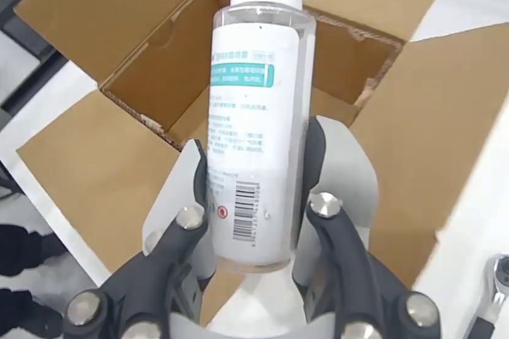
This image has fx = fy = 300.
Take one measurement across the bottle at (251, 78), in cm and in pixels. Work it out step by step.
True size ≈ 3.5 cm
Endpoints: (210, 76), (310, 82)
Size in pixels = √((310 - 210)² + (82 - 76)²) = 100 px
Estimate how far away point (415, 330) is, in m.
0.064
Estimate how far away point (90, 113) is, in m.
0.356
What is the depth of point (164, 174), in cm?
29.6
